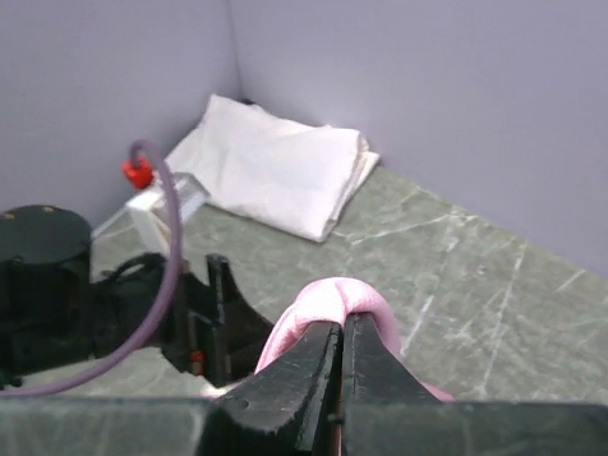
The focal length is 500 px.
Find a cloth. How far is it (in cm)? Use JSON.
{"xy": [284, 174], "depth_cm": 80.1}
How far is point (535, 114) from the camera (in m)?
0.630
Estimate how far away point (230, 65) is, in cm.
90.1
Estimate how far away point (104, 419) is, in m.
0.033
